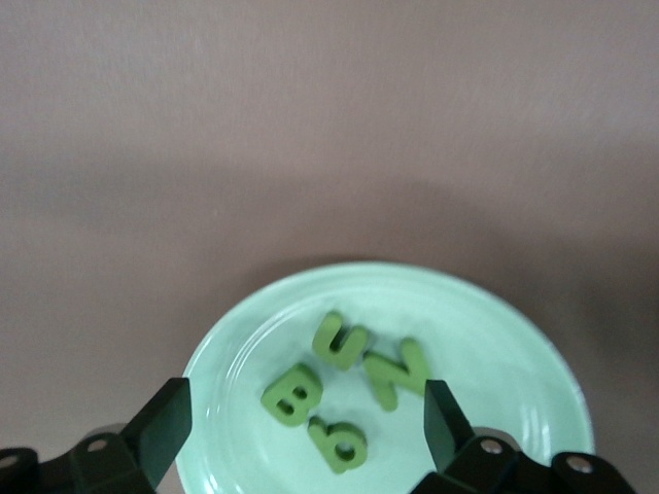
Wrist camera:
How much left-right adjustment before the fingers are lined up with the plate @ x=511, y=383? Maybe 9.6 centimetres right.
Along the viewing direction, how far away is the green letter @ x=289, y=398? Roughly 20.4 centimetres from the viewpoint.
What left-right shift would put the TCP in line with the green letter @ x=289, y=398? Roughly 1.2 centimetres left.
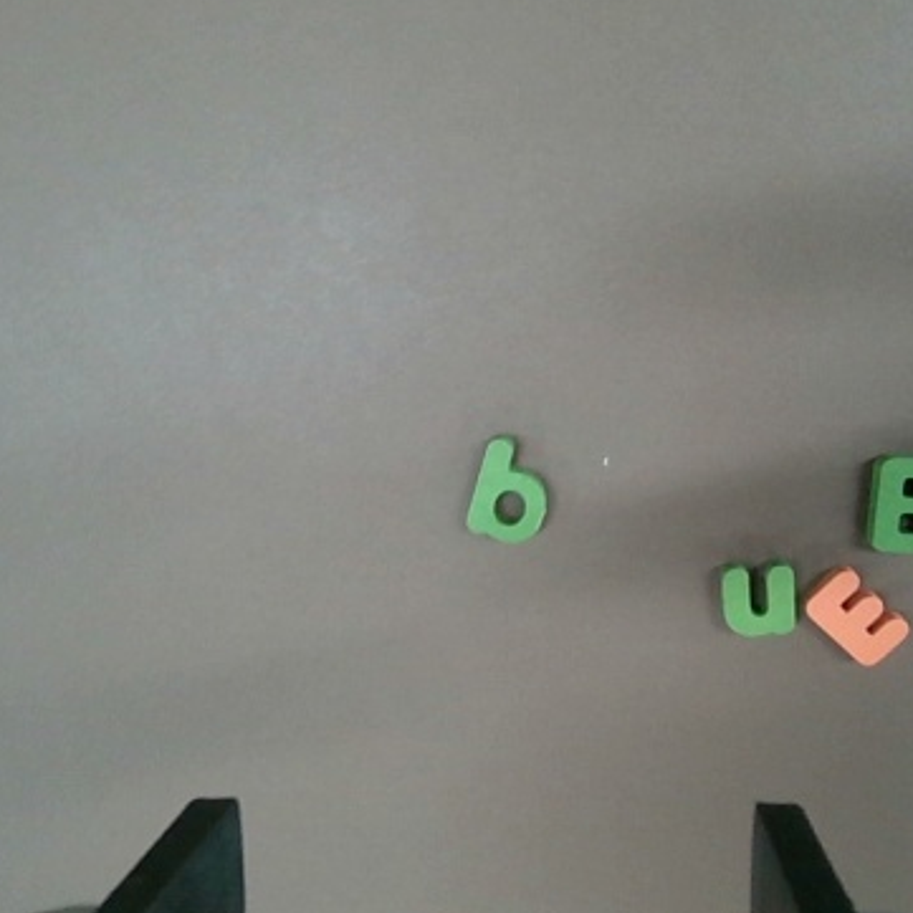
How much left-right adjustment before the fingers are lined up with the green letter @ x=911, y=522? Maybe 12.7 centimetres right.
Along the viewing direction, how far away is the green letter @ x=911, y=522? Roughly 32.3 centimetres from the viewpoint.
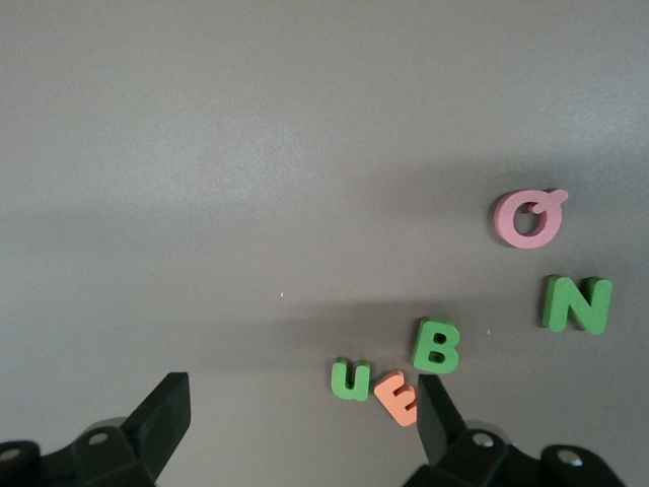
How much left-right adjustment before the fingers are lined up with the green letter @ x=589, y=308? Maybe 15.4 centimetres right.
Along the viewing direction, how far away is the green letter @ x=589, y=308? Roughly 21.5 centimetres from the viewpoint.
